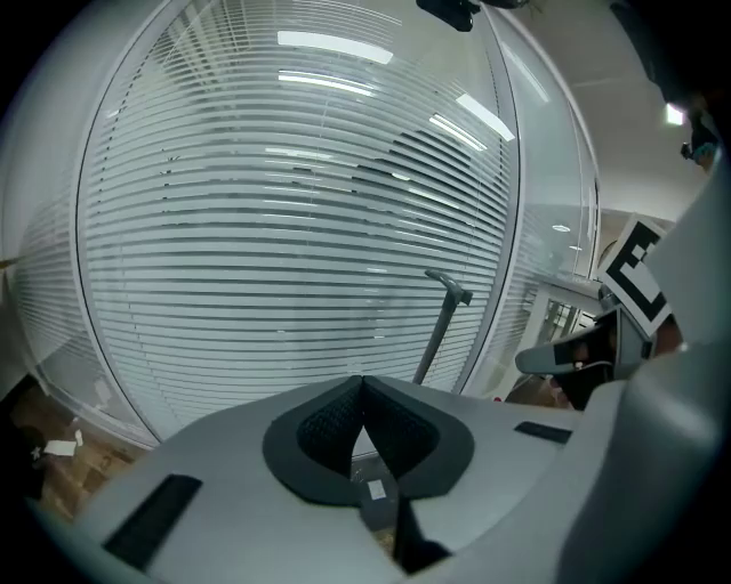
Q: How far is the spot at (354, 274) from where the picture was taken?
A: About 11.4 inches.
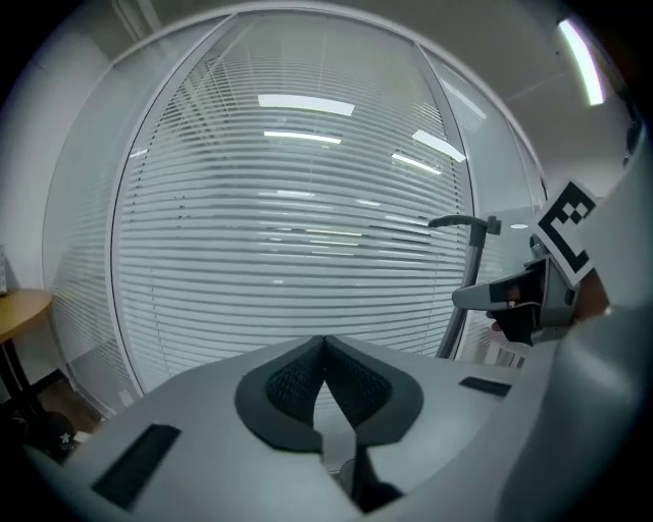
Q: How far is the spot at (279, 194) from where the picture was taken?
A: About 10.9 inches.
